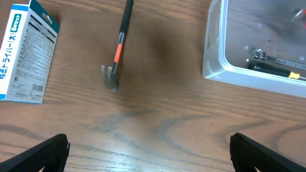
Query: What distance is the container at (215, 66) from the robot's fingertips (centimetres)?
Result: 17.0 cm
